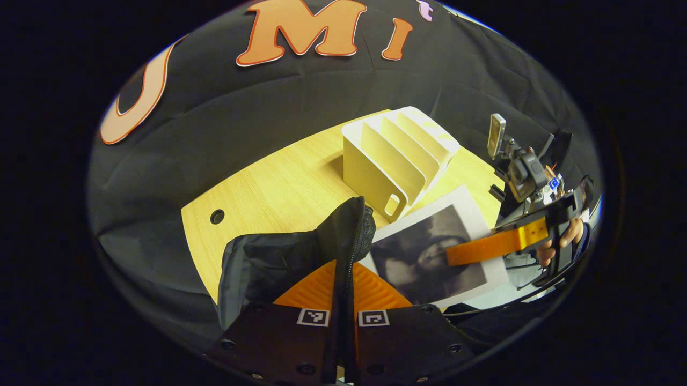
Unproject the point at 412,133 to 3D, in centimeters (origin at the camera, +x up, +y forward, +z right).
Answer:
(23.8, 49.1, 23.1)

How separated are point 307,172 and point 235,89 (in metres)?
0.372

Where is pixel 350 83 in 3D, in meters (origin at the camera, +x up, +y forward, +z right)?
(0.477, 0.501, 0.032)

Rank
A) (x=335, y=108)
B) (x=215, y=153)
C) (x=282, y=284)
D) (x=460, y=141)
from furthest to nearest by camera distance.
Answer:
(x=460, y=141) → (x=335, y=108) → (x=215, y=153) → (x=282, y=284)

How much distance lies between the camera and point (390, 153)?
0.405m

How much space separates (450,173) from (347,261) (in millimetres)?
636

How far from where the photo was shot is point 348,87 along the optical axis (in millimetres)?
514

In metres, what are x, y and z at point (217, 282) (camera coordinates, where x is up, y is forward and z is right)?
(-0.256, 0.313, -0.331)

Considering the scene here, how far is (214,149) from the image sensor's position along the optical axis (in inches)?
15.32

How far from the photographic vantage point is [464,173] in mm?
578

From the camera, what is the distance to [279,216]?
1.478ft

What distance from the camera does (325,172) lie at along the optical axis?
54.8cm

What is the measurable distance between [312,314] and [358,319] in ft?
0.072

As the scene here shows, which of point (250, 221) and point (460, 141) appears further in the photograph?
point (460, 141)

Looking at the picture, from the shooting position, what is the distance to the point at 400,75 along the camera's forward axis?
0.522 metres

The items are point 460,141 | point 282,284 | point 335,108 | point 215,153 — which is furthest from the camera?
point 460,141

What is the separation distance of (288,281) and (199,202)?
0.466 meters

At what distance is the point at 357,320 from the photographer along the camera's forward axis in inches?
2.45

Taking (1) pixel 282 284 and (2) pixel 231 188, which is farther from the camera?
(2) pixel 231 188

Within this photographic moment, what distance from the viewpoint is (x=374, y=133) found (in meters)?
0.403

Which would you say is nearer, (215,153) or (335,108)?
(215,153)

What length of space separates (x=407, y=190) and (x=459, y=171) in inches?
13.80

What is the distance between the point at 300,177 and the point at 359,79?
1.580ft
